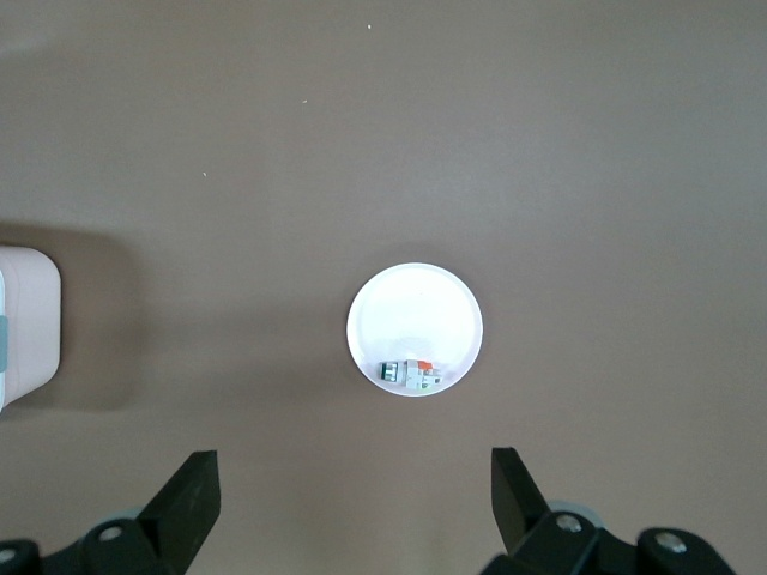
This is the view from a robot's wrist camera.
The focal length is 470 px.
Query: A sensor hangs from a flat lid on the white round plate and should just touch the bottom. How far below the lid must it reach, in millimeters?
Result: About 13 mm.
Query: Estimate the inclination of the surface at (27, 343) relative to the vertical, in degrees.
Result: About 14 deg.
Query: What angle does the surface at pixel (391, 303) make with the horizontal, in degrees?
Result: About 3 deg.
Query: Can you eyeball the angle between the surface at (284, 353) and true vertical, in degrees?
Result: About 90 deg.
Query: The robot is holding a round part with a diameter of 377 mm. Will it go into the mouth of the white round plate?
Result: Nope.
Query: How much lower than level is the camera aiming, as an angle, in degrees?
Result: About 84 deg.
